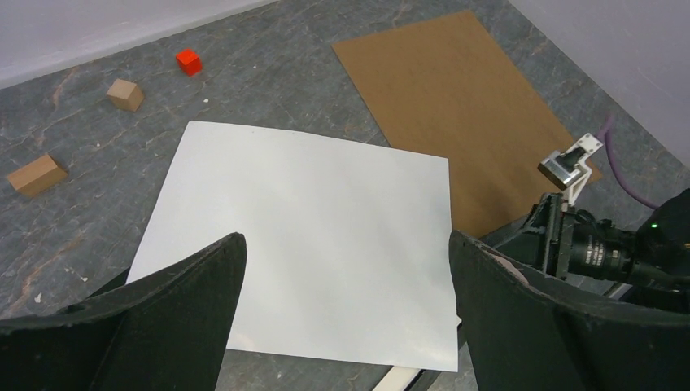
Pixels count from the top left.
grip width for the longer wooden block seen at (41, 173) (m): 0.04
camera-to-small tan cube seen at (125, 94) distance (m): 0.49
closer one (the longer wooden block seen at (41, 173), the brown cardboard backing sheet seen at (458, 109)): longer wooden block
